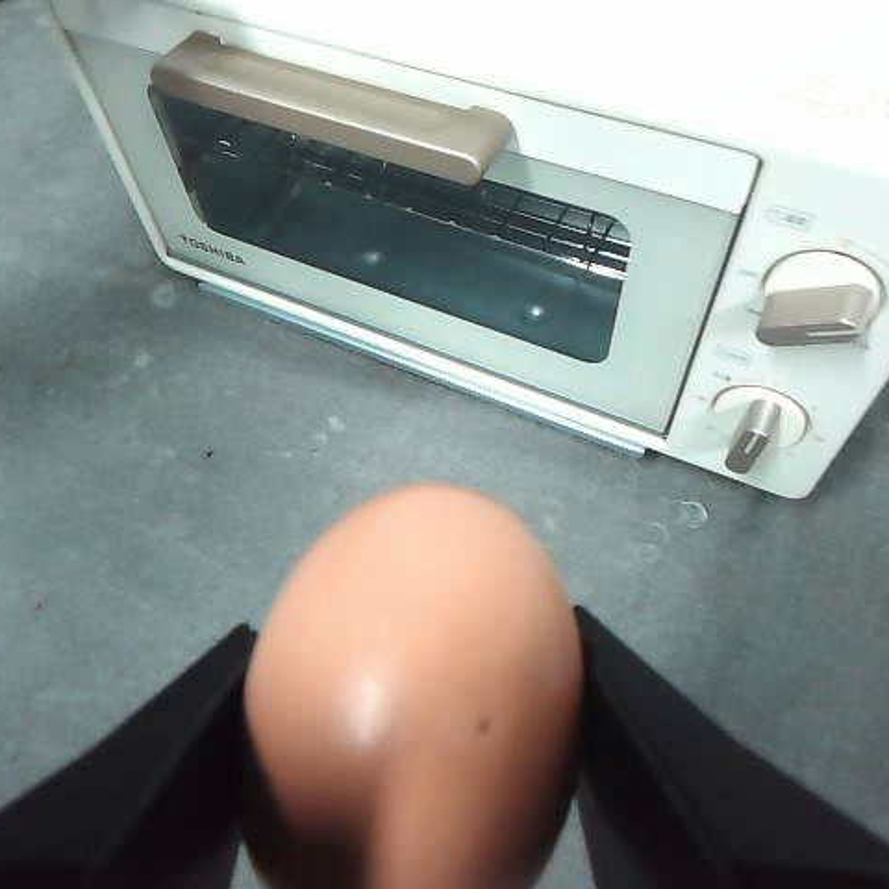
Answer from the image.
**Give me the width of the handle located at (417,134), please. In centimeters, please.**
In reality, the handle located at (417,134) is 2.3 centimetres wide.

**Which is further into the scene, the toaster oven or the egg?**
In this photo, of the toaster oven and the egg, the more distant one is the toaster oven.

